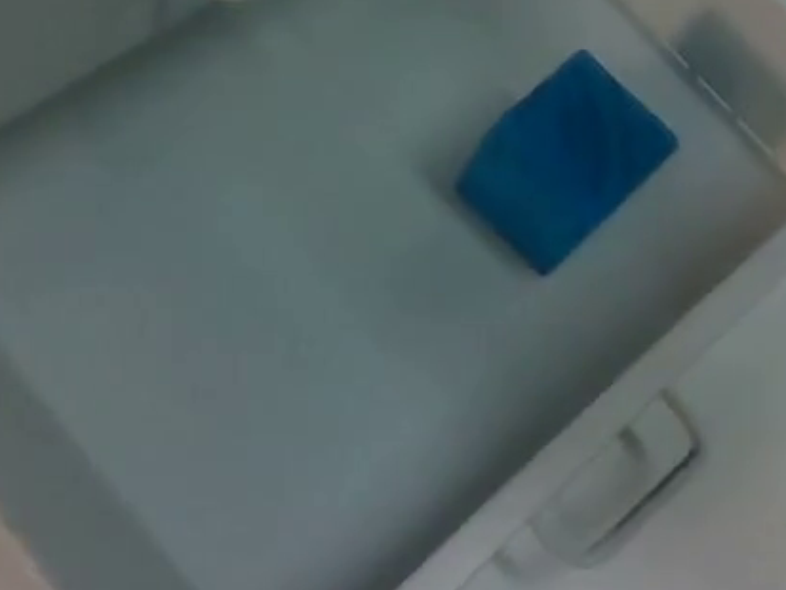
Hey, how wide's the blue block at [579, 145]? around 7.0 cm
